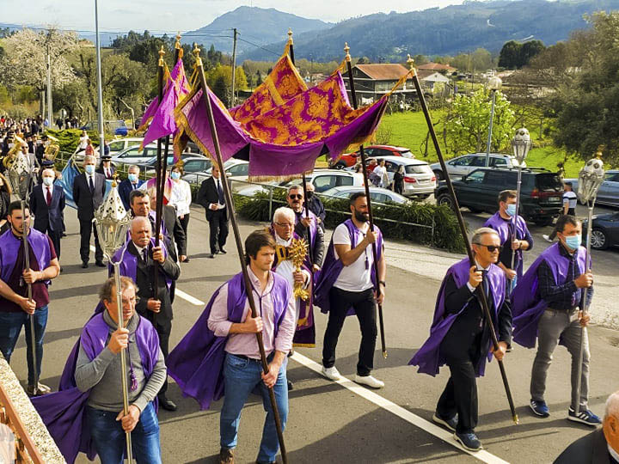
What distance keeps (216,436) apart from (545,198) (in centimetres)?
1514

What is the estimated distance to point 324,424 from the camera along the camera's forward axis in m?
6.24

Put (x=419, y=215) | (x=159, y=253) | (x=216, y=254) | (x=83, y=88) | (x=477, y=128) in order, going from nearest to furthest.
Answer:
(x=159, y=253)
(x=216, y=254)
(x=419, y=215)
(x=477, y=128)
(x=83, y=88)

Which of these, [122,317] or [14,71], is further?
[14,71]

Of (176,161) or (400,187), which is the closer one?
(176,161)

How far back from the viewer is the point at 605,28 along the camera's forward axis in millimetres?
22434

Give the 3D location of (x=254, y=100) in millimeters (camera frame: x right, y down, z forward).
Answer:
(-658, -1576, 7924)

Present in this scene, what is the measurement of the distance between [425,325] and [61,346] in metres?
4.90

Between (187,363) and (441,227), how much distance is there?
1073cm

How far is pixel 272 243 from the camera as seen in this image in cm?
511

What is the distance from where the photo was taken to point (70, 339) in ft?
26.5

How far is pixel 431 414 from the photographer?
6.56 meters

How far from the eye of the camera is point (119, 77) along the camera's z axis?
58.6 metres

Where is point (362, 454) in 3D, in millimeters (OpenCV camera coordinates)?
(454, 1919, 5755)

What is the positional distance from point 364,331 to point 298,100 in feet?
8.77

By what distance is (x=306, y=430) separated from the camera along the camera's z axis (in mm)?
6112

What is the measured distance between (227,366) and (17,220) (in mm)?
2617

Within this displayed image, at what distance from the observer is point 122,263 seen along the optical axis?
6198 millimetres

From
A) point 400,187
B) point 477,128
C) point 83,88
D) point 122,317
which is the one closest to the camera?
point 122,317

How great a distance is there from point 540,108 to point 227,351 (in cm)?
4440

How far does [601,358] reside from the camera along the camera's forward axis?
337 inches

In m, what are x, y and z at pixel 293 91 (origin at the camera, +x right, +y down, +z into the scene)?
(-0.20, -1.73, 8.13)

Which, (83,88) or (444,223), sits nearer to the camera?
(444,223)
